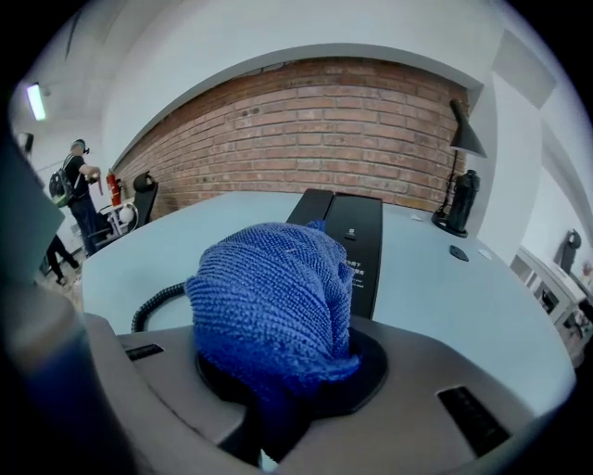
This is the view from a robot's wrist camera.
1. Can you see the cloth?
yep
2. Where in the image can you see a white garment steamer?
not in the image
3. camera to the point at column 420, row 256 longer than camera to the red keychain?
not in the image
